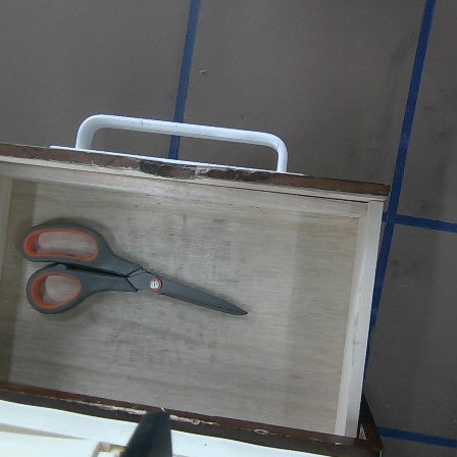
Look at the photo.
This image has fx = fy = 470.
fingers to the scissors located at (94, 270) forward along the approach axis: 9.5 in.
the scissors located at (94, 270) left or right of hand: Left.
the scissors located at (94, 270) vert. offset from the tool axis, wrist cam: 0.5 in up.
